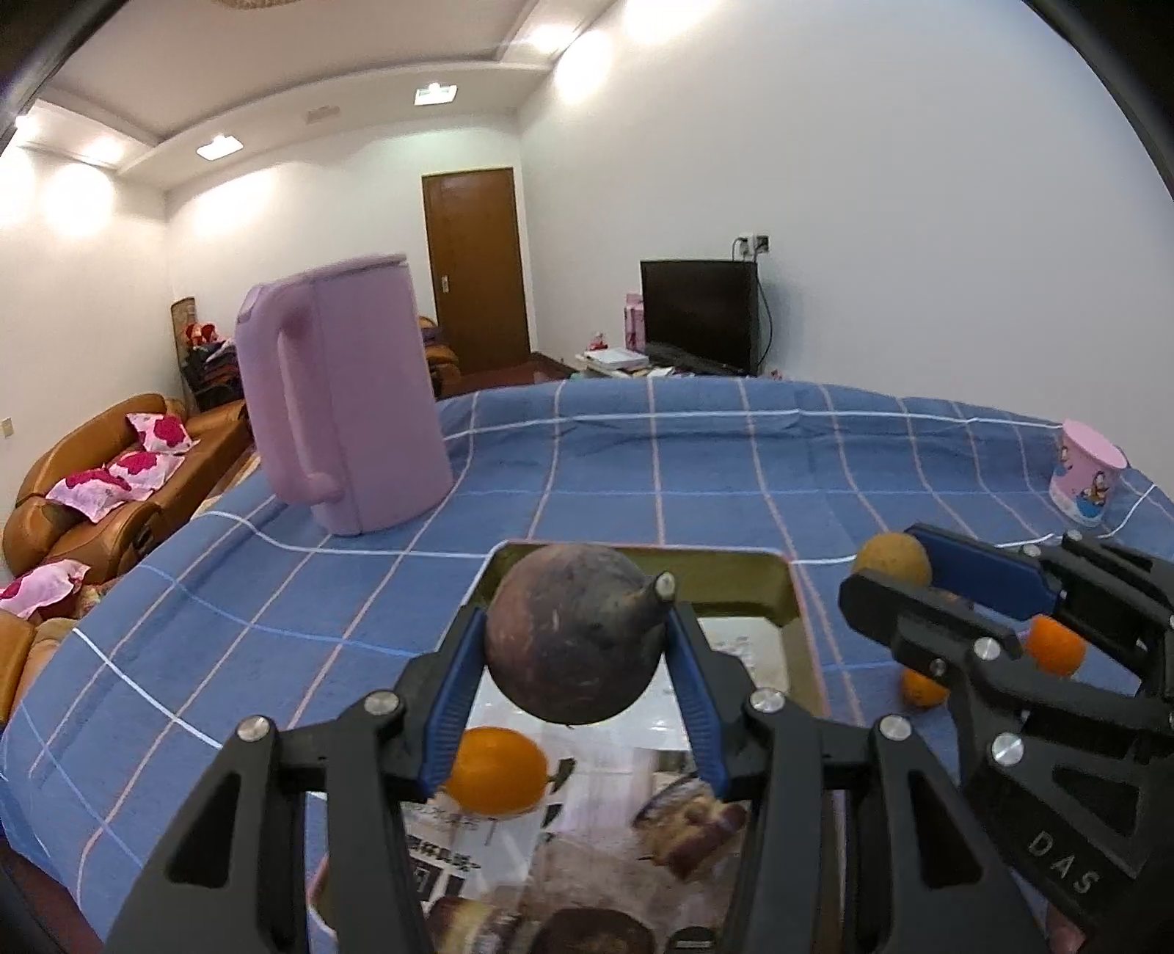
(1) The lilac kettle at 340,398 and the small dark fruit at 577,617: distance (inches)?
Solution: 10.8 inches
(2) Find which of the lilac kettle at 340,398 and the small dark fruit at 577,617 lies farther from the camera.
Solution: the lilac kettle
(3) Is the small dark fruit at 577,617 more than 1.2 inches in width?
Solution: yes
